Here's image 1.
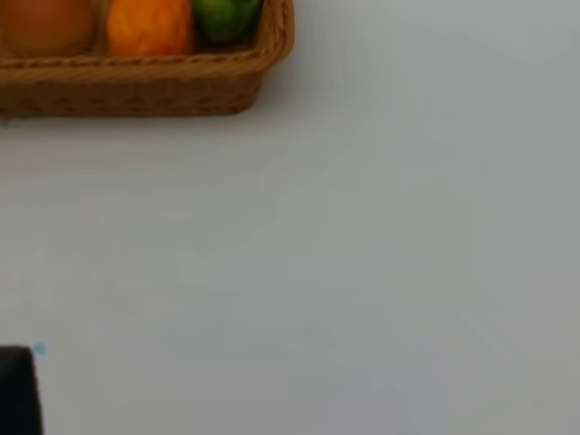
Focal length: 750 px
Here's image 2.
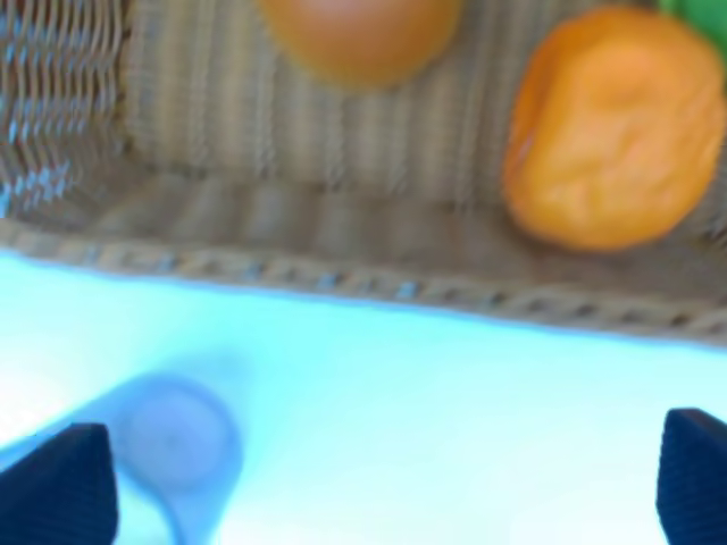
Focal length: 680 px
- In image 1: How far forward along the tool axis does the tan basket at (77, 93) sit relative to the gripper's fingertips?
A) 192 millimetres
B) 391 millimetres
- B
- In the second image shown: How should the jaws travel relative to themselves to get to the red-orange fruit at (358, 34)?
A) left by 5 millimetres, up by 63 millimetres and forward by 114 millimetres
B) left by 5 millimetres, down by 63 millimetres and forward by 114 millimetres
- A
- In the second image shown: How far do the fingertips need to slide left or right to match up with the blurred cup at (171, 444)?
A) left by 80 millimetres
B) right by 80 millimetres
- A
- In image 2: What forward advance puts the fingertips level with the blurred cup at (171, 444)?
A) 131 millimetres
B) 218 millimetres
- A
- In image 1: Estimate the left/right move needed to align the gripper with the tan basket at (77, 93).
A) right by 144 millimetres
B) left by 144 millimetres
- B
